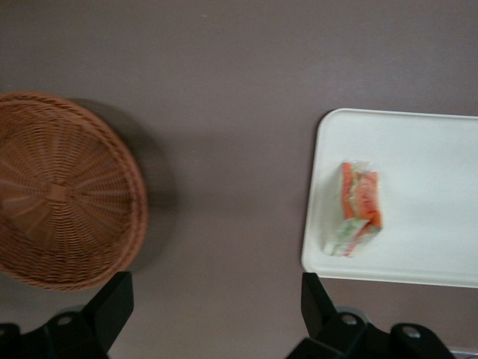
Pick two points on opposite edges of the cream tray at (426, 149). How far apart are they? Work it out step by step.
Actual size ~ 26.8 cm
Edges: (389, 281), (399, 112)
Size in pixels = sqrt((399 - 389)**2 + (281 - 112)**2) = 169 px
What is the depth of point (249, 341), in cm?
51.7
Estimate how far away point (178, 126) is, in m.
0.42
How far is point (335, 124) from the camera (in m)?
0.41
